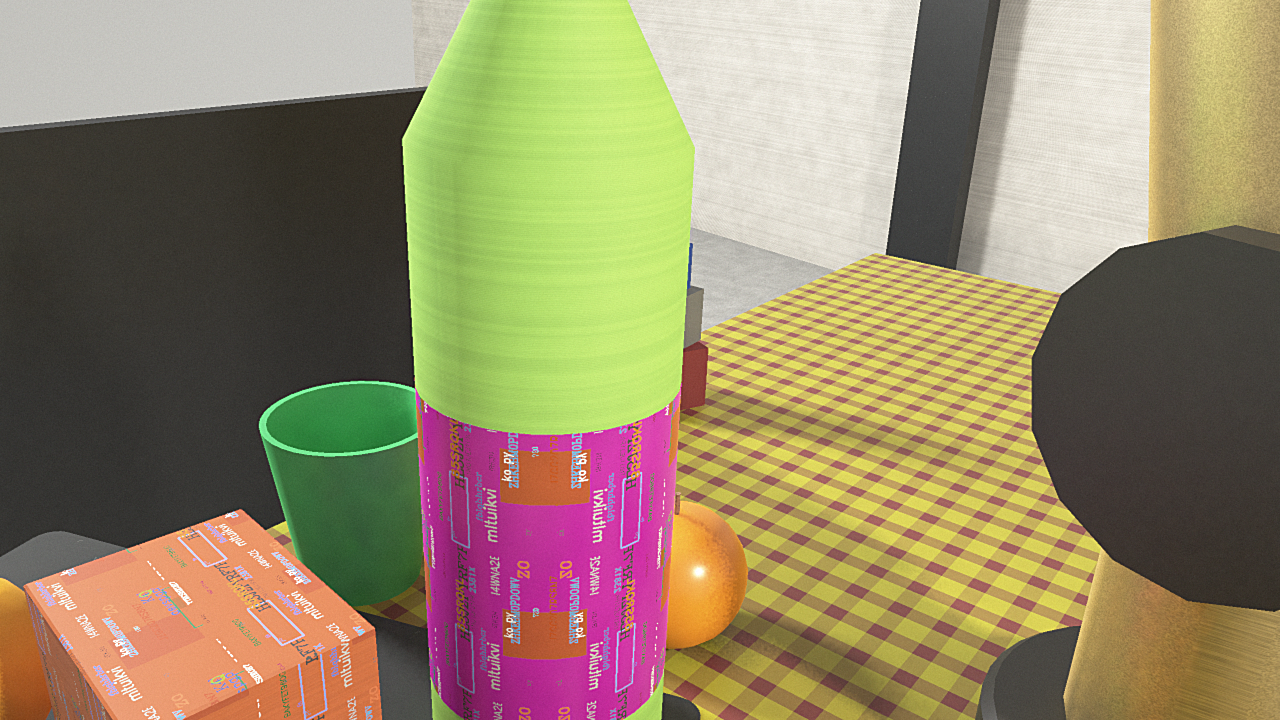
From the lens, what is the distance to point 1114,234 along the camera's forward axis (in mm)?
2738

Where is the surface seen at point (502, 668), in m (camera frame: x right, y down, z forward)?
(-0.045, 0.101, 0.324)

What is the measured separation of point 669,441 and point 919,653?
0.202m

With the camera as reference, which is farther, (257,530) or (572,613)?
(257,530)

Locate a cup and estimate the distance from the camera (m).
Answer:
(350, 493), 0.430 m

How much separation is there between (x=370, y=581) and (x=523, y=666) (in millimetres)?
161

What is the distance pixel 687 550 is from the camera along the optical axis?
16.38 inches

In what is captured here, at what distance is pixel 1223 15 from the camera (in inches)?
10.32

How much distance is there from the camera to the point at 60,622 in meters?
0.298

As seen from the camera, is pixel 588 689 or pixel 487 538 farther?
pixel 588 689

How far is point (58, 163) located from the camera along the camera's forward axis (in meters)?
0.689

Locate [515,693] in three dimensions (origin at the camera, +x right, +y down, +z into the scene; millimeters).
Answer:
(-41, 110, 327)

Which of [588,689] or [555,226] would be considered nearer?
[555,226]

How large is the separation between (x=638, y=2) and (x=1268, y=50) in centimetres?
385.7

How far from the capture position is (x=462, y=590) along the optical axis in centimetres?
32.0

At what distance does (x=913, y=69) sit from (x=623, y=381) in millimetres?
2781

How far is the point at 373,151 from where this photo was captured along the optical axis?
2.944 ft

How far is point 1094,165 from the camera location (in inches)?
107.66
